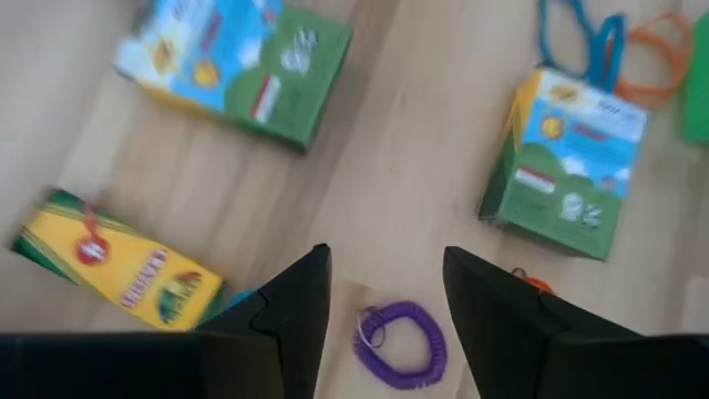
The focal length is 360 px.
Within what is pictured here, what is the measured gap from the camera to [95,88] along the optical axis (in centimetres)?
20.3

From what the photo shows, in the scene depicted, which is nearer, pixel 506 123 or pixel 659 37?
pixel 506 123

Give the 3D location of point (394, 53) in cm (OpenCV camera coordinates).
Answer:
(2.4, -9.7, 23.3)

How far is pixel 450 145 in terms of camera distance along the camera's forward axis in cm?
23.0

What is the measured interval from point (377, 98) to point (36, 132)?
7.63 inches

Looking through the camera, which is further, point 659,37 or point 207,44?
point 659,37

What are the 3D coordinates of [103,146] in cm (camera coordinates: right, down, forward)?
(-14.2, -3.1, 19.9)

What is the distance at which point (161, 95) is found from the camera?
191 mm

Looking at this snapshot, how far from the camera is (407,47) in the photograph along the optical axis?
0.770 feet

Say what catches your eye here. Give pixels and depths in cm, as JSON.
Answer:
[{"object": "yellow tube", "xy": [111, 261], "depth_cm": 17.8}]

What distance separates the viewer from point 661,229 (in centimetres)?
24.5

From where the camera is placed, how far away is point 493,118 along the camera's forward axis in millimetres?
237

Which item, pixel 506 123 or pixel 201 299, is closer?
pixel 201 299

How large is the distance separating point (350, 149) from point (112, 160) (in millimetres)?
135

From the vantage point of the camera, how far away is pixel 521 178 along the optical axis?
0.203m

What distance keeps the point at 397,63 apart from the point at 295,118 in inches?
3.38

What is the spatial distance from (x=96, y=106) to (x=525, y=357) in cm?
23.9

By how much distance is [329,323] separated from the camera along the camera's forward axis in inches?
8.03
